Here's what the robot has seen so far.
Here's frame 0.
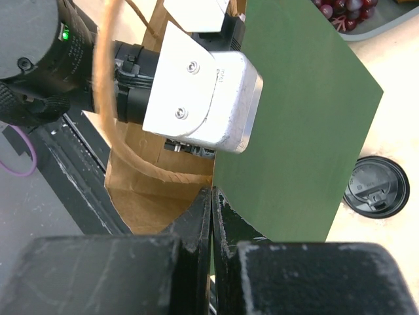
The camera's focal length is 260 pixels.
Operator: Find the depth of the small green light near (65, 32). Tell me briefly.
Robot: 108 millimetres.
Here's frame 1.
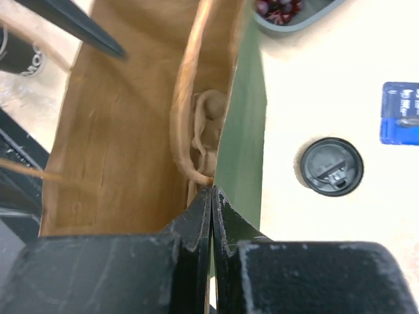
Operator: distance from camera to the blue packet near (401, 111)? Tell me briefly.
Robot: Somewhere near 420 millimetres.
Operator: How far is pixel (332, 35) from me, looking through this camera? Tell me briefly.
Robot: About 429 millimetres.
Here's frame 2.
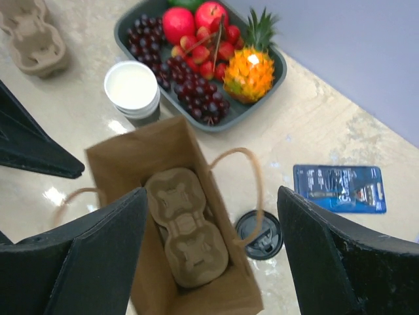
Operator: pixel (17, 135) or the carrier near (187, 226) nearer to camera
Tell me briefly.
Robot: Pixel (17, 135), I think.
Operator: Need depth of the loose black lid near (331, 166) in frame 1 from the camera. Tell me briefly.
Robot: The depth is 412 millimetres.
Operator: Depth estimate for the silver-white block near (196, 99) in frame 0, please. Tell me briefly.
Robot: 106 millimetres from the camera.
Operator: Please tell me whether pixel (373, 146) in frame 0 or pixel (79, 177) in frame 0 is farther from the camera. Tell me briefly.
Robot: The more distant is pixel (79, 177) in frame 0.
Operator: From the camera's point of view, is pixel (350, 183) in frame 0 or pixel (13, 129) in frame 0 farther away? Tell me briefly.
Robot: Pixel (13, 129) in frame 0 sits farther back.
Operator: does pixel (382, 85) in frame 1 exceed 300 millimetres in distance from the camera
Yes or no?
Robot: yes
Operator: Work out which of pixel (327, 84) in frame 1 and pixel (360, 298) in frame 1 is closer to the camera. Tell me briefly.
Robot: pixel (360, 298) in frame 1
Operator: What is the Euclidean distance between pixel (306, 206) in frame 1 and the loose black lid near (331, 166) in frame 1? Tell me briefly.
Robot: That's roughly 79 millimetres.
